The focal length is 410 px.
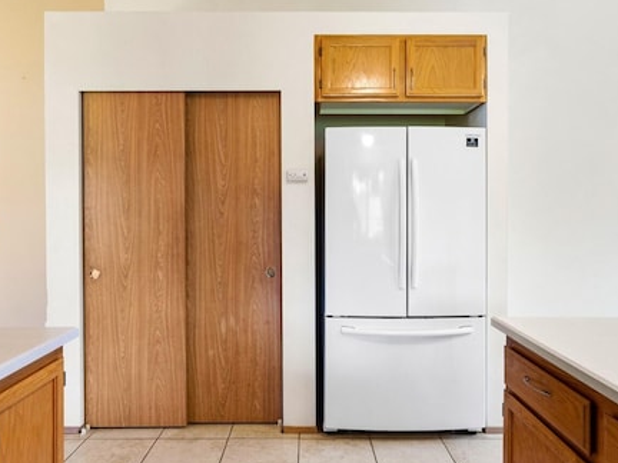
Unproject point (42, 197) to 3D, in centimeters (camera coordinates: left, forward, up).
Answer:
(197, 303, 25)

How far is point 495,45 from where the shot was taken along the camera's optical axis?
241 centimetres

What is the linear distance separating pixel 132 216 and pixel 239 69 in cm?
109

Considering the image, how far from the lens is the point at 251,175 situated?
2530 millimetres

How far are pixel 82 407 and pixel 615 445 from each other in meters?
2.62

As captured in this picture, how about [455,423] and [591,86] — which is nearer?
[455,423]

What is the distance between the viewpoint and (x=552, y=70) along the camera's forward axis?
9.57 feet

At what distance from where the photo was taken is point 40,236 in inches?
119

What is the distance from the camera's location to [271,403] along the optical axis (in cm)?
259

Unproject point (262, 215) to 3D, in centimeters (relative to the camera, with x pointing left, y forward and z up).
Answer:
(29, 254, 11)

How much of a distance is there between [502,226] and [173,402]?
222 cm

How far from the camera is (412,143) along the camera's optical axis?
2312mm

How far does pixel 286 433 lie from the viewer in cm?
251

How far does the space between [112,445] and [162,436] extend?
0.27m

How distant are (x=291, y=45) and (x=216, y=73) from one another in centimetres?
47

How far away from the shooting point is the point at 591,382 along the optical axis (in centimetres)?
106

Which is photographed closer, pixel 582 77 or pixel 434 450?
pixel 434 450

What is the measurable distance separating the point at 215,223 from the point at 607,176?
278cm

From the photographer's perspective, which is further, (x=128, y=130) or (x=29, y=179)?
(x=29, y=179)

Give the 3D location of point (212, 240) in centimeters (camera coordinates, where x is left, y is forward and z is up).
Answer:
(60, 255, -5)

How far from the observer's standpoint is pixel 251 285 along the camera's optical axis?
2565 millimetres
